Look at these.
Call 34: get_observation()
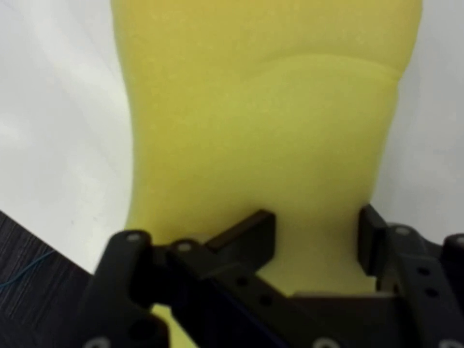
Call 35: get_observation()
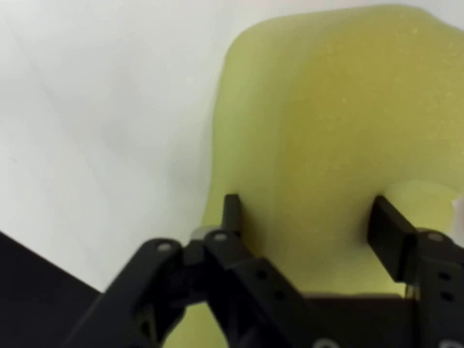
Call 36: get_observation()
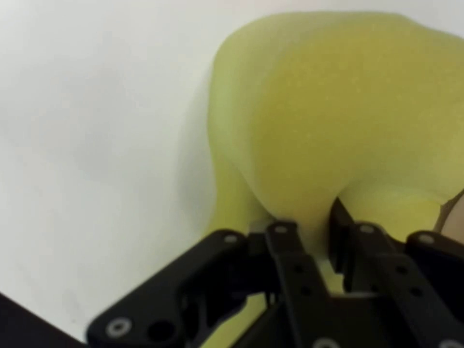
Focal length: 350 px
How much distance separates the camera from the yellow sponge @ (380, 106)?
12.6 centimeters
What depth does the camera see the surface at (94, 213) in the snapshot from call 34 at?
21.5 centimeters
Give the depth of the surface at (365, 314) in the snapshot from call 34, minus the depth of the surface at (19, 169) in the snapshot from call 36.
-6.9 centimeters
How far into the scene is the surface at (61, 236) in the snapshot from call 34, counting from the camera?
21.6 centimeters
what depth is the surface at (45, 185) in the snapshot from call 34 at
21.2 centimeters
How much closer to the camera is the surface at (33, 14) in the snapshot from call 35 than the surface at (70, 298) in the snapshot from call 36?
4.1 centimeters
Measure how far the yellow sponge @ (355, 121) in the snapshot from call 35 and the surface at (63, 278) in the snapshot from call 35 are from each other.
16.1 centimeters
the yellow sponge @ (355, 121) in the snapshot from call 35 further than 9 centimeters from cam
Yes
